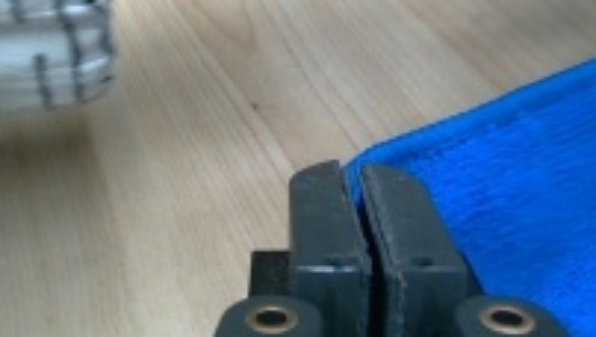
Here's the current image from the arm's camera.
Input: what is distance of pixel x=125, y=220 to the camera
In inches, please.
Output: 6.9 inches
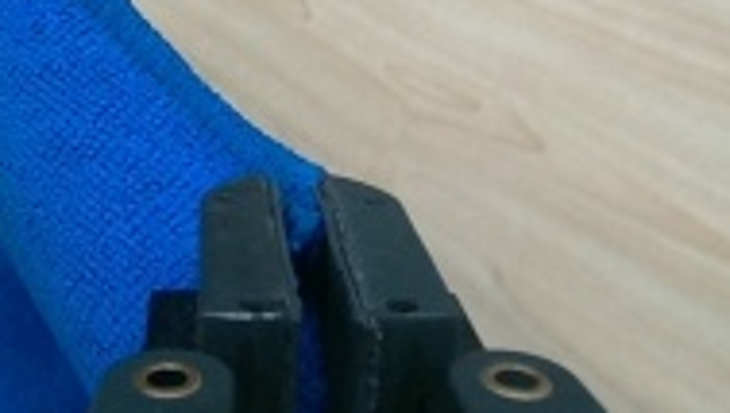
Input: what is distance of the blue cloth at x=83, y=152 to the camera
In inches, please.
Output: 4.5 inches
